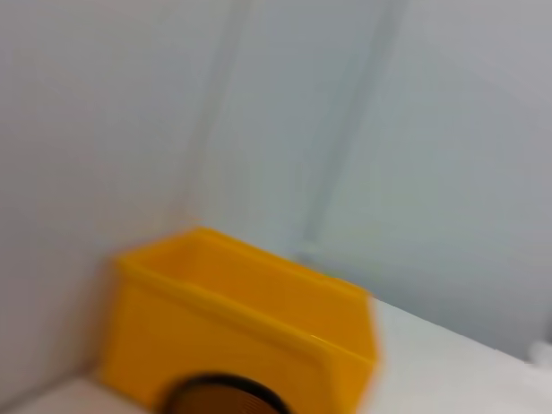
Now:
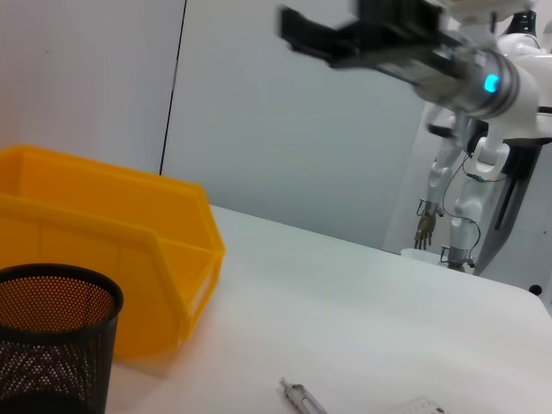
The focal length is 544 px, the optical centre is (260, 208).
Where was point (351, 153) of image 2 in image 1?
[519, 256]
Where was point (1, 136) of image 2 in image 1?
[184, 219]
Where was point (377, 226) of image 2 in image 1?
[541, 340]
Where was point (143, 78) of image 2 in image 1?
[308, 161]
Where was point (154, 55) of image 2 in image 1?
[321, 139]
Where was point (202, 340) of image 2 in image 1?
out of view
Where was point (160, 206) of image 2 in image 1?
[322, 305]
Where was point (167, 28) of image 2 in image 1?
[336, 113]
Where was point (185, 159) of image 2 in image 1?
[334, 239]
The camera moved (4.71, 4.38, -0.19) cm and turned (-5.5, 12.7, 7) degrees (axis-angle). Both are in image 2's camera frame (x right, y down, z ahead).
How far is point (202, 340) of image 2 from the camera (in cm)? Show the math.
Same point in image 1: out of view, so can't triangulate
Depth by eye ≈ 49.5 cm
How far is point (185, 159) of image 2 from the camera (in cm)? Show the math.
Same point in image 1: (334, 239)
Lens distortion: small
With the camera's turn undone = (334, 239) rotated by (5.5, -12.7, -7) degrees = (213, 185)
Disparity in x = 213 − 185 = 28 px
Pixels from centre = 213 − 260 = -47 px
Depth = (focal length × move right − pixels from centre × move ahead) / disparity = (544 × 4.71 − (-47) × (-0.19)) / 28 = (2562.24 − 8.93) / 28 = 2553.31 / 28 = 91.2 cm
